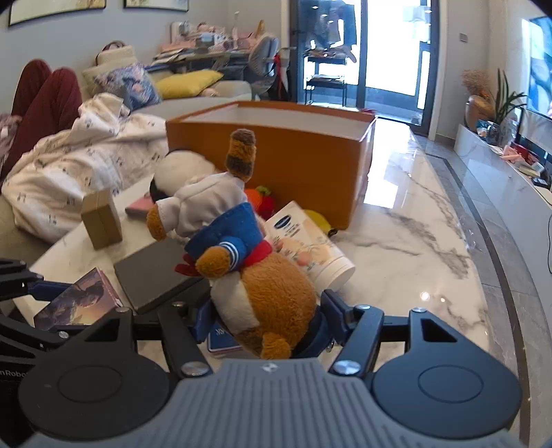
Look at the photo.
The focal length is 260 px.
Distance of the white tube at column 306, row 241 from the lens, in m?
Depth: 0.208 m.
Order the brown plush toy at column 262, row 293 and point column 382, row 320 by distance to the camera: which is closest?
Point column 382, row 320.
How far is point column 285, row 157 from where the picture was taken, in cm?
Roughly 29.7 cm.
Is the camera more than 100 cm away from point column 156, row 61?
yes
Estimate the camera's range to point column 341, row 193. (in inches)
I'd estimate 11.7 in.
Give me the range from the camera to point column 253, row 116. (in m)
Maybe 0.495 m.
